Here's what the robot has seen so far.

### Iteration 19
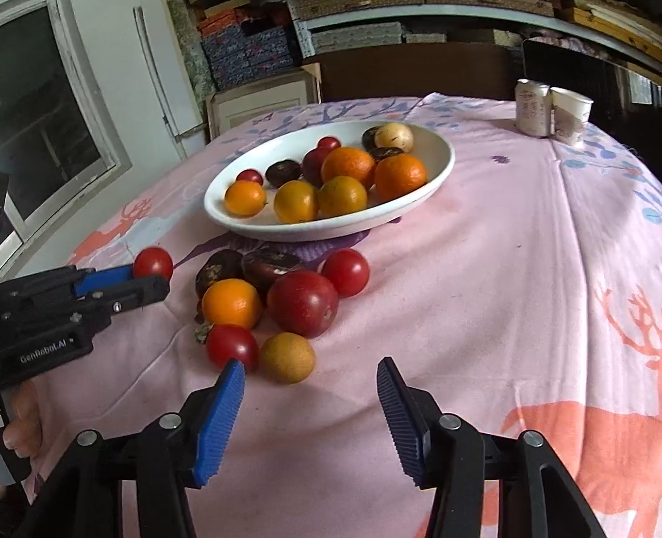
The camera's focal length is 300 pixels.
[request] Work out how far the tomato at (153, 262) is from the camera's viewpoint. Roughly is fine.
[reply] 166 millimetres
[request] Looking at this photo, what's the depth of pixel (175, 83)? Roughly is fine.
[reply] 1184 millimetres
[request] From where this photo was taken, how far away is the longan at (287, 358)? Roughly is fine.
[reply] 137 millimetres
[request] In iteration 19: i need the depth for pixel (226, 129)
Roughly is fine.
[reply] 1381 millimetres
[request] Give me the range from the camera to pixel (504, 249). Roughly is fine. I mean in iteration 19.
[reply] 194 millimetres

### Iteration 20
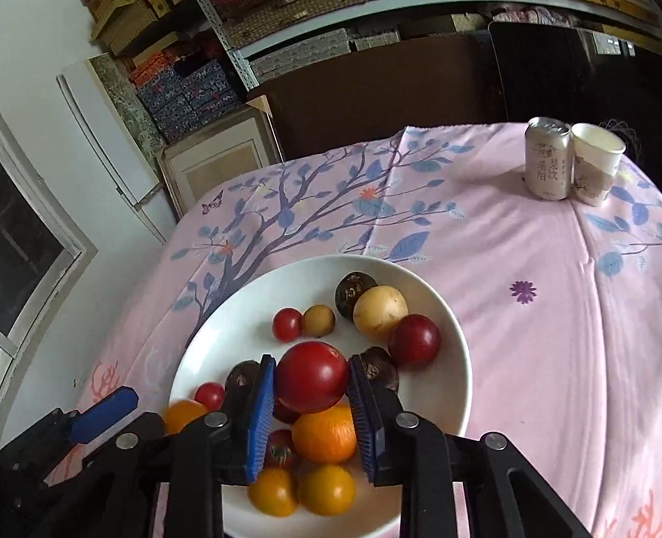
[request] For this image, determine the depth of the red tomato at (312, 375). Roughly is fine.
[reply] 104 millimetres
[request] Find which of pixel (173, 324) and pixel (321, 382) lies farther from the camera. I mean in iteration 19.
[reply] Pixel (173, 324)
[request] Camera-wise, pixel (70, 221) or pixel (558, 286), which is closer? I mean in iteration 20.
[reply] Pixel (558, 286)
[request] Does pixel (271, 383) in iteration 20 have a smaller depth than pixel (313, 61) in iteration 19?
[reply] Yes
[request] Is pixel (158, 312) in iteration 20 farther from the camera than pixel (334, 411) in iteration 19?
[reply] Yes
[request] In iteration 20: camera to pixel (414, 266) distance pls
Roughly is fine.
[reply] 297 millimetres
